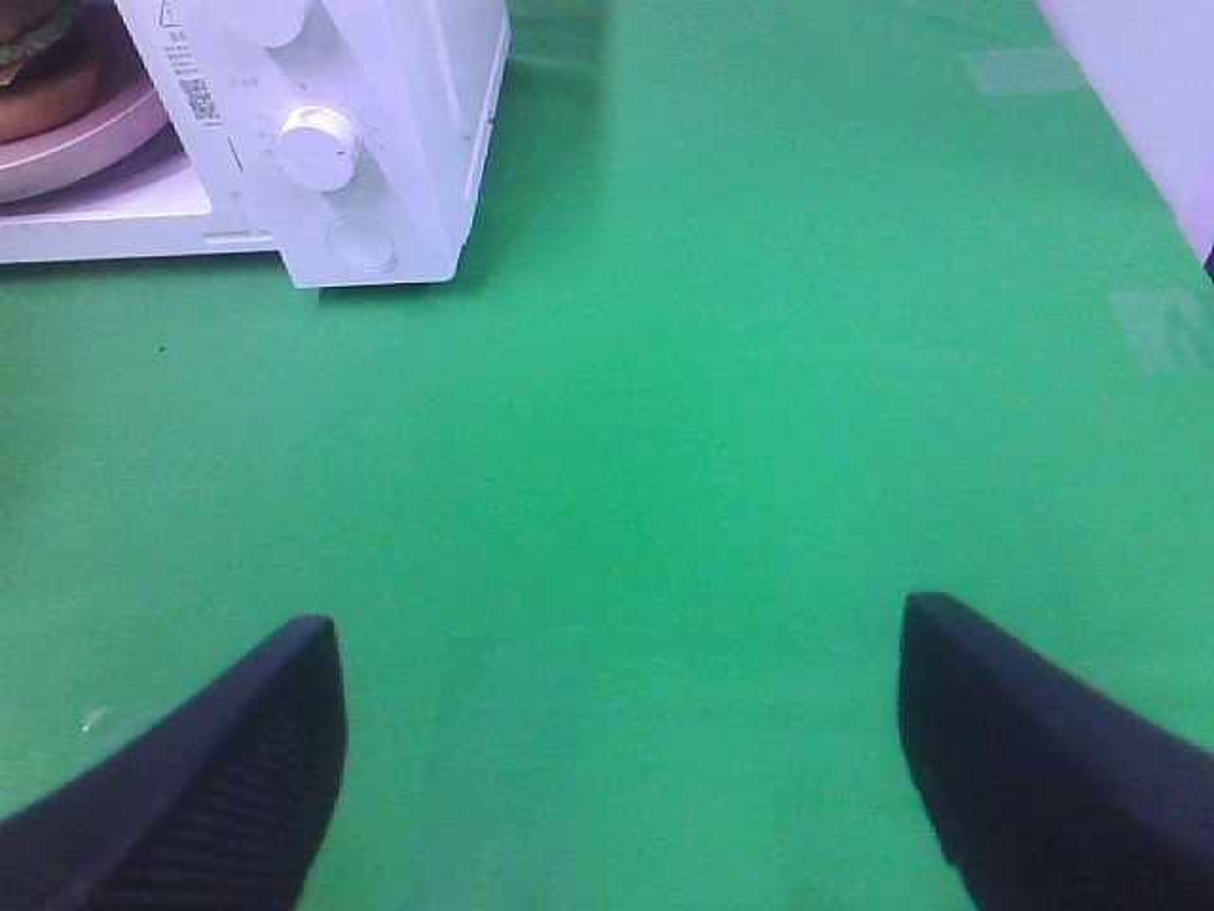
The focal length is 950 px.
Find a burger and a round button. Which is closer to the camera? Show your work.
Burger: at (48, 61), depth: about 54.5 cm
Round button: at (317, 141), depth: about 43.9 cm
Comparison: 43.9 < 54.5
Closer to the camera: round button
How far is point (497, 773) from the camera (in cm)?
36.2
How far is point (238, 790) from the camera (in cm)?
8.8
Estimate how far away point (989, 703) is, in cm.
9.7
